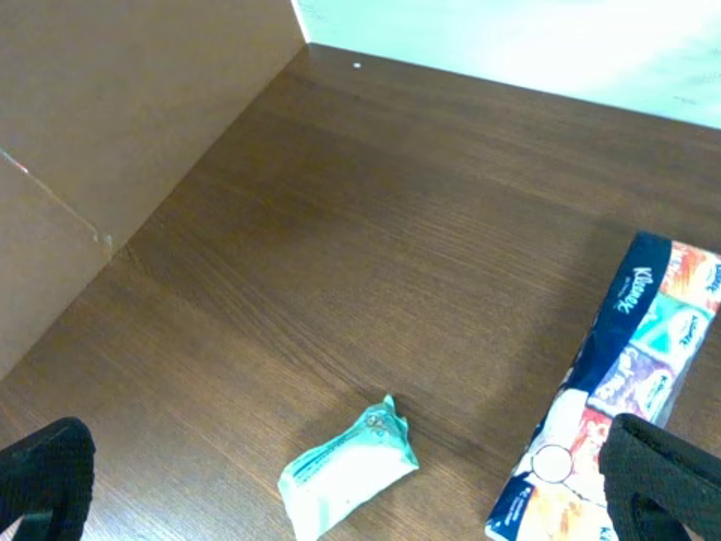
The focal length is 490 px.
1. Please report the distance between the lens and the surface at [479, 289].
465 millimeters.
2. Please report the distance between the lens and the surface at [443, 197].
531 millimeters.
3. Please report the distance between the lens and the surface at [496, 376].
419 millimeters.
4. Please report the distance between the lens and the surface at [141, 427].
478 millimeters.
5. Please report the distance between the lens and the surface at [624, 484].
82 millimeters.
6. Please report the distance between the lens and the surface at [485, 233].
495 millimeters.
